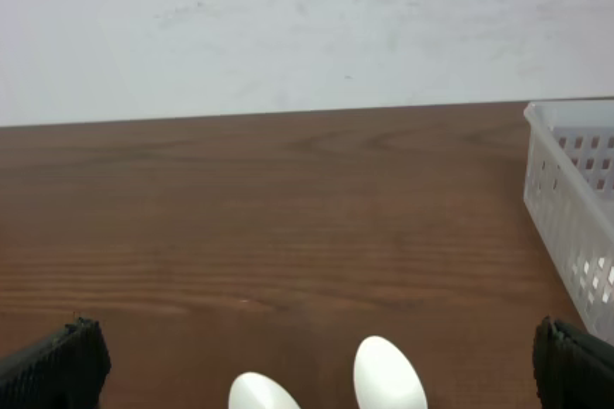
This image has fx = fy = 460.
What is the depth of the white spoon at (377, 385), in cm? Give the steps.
True size ≈ 3.7 cm
Edges: (354, 385), (421, 385)
Size in pixels = 421 - 354 = 67 px
Depth = focal length · true size / size in pixels = 460 · 3.7 / 67 = 25.4 cm
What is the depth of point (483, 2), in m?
0.535
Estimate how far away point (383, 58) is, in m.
0.575
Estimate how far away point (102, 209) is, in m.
0.446
